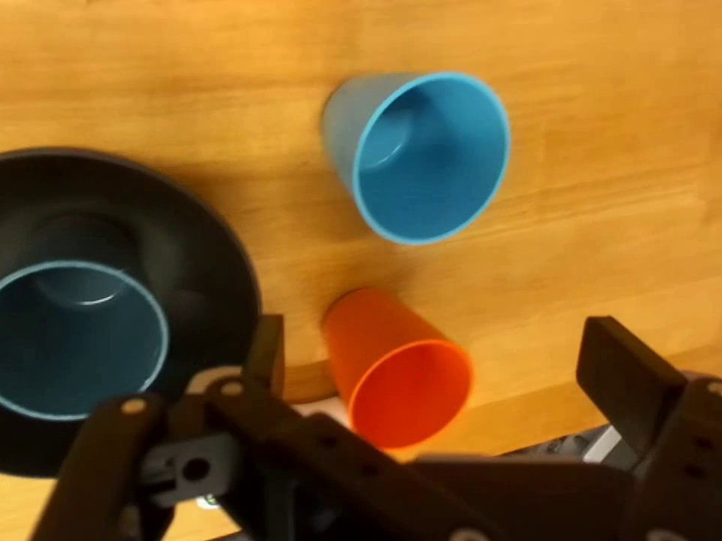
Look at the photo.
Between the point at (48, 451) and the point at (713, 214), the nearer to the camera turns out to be the point at (48, 451).
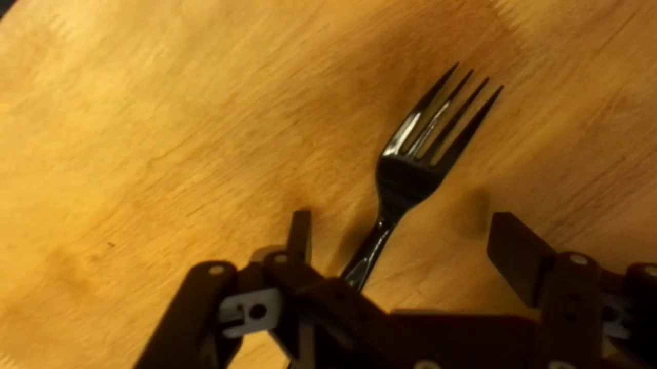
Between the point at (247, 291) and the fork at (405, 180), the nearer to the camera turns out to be the point at (247, 291).
